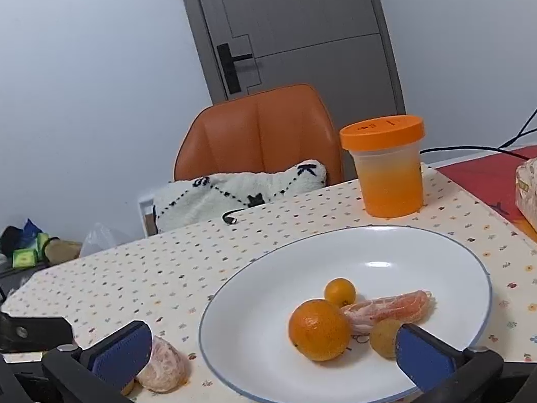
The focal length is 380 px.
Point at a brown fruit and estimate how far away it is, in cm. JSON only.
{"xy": [384, 338], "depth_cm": 22.6}
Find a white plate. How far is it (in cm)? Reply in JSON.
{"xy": [256, 336], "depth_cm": 28.8}
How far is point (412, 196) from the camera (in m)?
0.43
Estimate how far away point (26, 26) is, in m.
1.42
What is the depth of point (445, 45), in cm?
114.7
